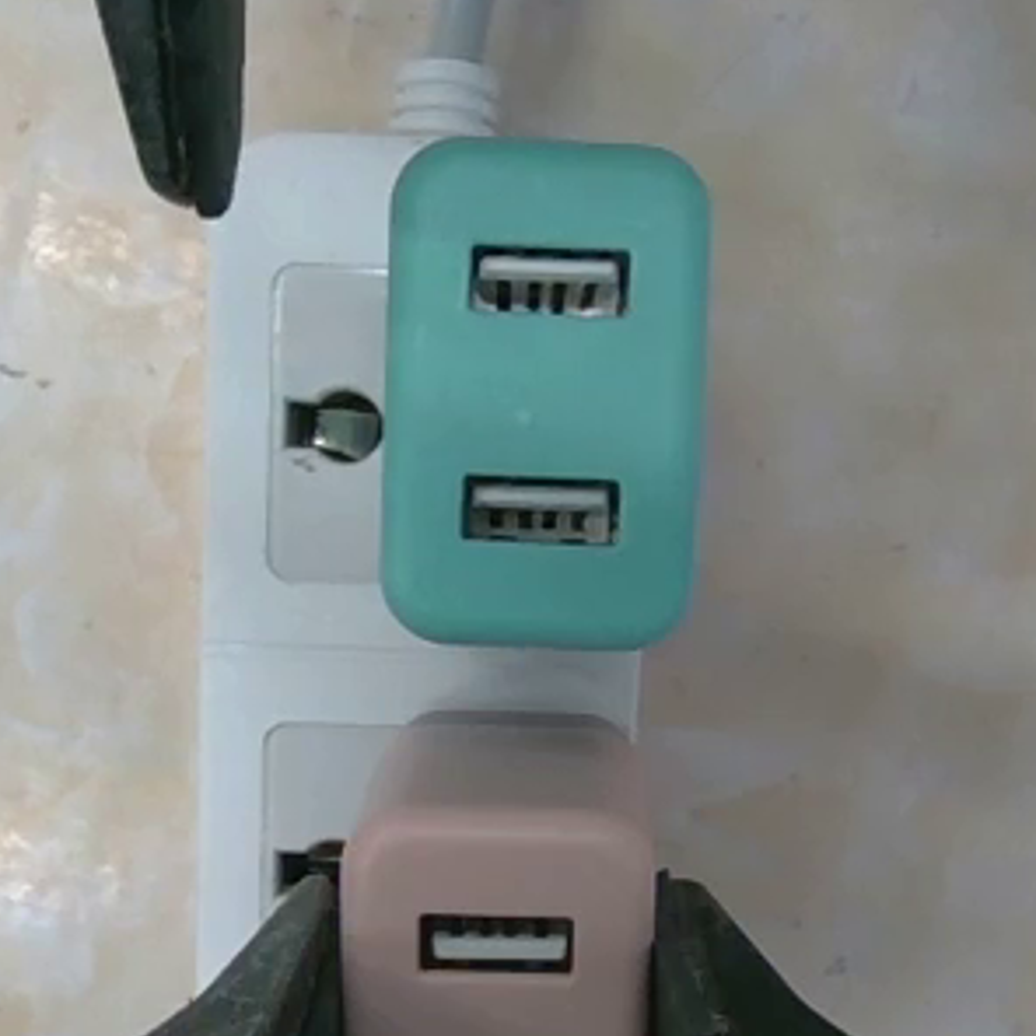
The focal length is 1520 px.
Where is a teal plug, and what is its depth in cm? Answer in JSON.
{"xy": [547, 232], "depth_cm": 11.7}
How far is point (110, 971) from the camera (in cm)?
19.9
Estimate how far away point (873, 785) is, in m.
0.207
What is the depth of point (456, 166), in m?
0.117
